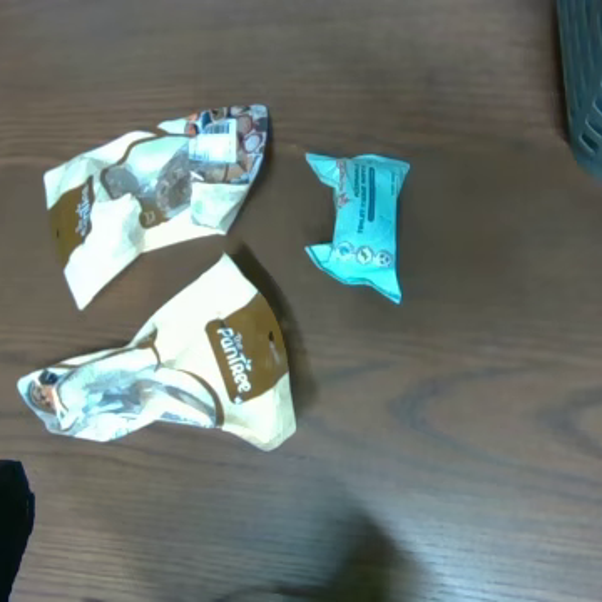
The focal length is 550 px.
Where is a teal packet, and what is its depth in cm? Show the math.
Pixel: (358, 258)
Opposite edges: (350, 285), (358, 156)
Size in pixels = √((358 − 350)² + (285 − 156)²) = 129 px
Physical size ≈ 10.4 cm
Depth = focal length × physical size / size in pixels = 550 × 10.4 / 129 = 44.3 cm
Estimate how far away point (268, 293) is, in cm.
45.7
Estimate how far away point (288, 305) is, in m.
0.452
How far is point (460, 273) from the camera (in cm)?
43.1
